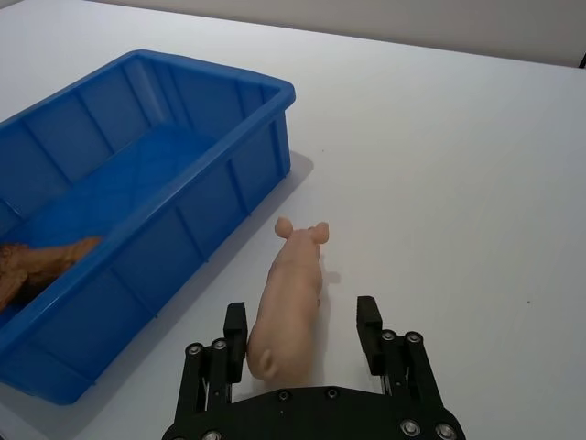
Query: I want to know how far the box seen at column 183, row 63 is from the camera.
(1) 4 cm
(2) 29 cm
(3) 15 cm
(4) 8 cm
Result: 2
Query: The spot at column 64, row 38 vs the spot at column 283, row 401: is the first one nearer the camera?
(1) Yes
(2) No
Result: 2
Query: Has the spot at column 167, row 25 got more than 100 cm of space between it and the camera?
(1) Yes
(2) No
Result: 2
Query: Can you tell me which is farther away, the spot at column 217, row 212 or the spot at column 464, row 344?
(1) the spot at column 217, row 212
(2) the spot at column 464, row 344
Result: 1
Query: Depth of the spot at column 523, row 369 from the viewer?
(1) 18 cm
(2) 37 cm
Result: 1
